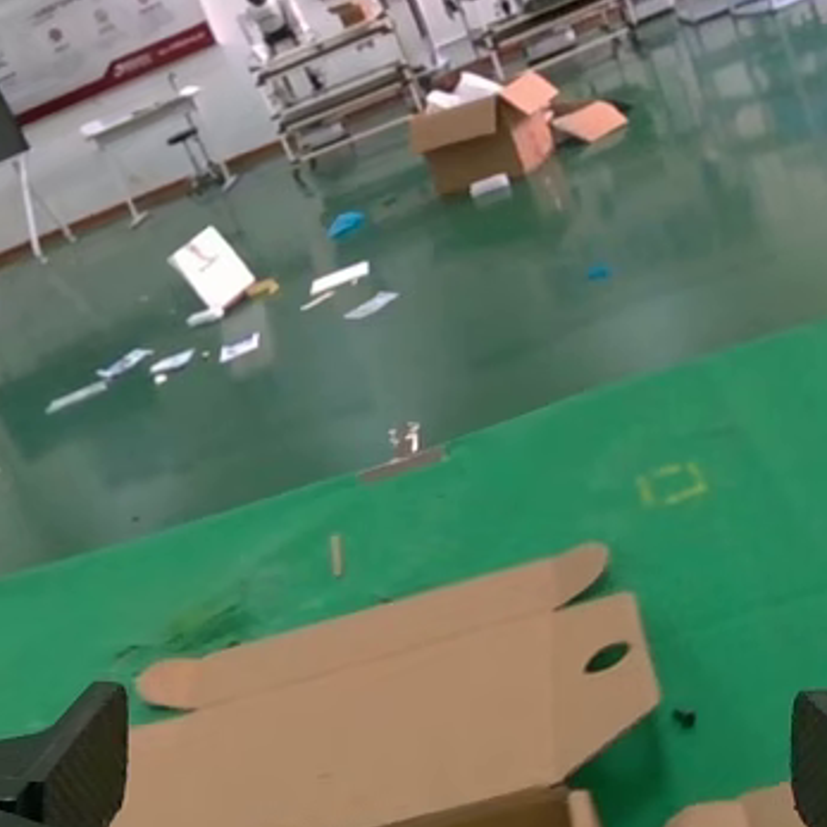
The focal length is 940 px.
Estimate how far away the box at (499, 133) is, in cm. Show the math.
Actual span ≈ 63.4 cm
Endpoints: (427, 161), (550, 114)
Span in the image = √((550 − 427)² + (161 − 114)²) = 132 px
Distance = focal length × actual span ÷ span in the image = 940 × 63.4 ÷ 132 = 451.5 cm
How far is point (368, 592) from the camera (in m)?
0.617
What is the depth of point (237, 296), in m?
4.271
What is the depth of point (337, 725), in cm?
48.7
